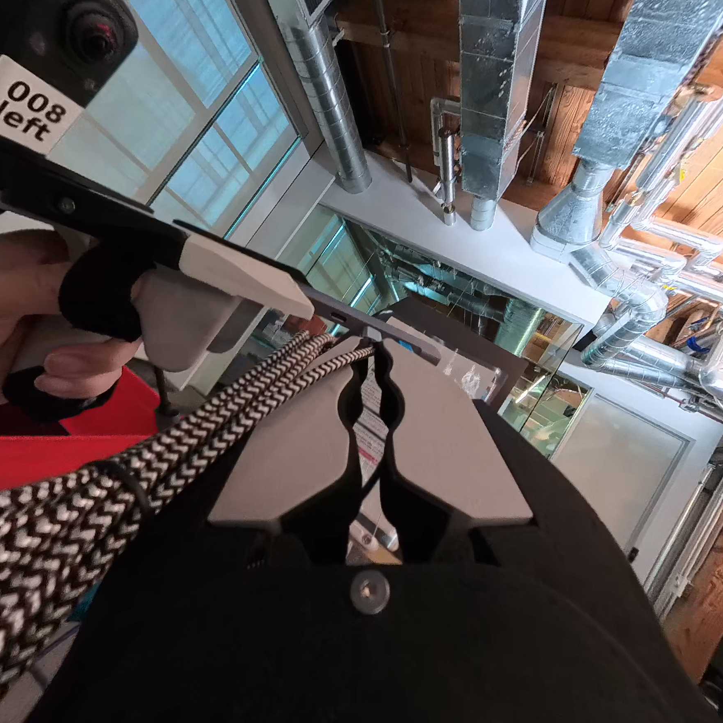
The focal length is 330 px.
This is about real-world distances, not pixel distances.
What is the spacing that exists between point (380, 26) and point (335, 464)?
2.996m

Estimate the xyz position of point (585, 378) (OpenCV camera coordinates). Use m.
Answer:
(2.501, 0.187, 3.586)

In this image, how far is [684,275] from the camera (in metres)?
2.201

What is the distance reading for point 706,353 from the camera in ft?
9.619

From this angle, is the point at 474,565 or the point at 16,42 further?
the point at 16,42

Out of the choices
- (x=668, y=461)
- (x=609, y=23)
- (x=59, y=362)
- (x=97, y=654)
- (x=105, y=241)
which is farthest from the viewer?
(x=668, y=461)

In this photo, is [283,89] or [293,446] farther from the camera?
[283,89]

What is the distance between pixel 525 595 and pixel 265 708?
0.123ft

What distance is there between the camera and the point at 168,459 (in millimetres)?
67

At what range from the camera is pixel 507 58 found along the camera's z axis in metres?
1.612

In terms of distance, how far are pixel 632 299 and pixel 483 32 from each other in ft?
6.396

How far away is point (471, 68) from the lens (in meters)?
1.759

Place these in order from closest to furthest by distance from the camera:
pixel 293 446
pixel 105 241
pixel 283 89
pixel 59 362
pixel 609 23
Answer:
pixel 293 446
pixel 105 241
pixel 59 362
pixel 609 23
pixel 283 89

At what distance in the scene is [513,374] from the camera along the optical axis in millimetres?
589

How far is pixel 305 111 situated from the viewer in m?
3.281

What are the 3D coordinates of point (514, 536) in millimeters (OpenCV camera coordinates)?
(29, 33, 60)

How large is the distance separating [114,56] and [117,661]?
0.748 feet

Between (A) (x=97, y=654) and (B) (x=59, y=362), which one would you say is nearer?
(A) (x=97, y=654)

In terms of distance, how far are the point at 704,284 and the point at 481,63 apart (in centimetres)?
203.8

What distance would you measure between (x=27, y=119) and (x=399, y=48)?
3.059m

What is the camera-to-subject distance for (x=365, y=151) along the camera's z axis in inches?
143.21

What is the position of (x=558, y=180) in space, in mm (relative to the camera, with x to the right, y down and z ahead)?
(1753, -1600, 2858)

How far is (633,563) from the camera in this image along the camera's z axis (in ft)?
10.047
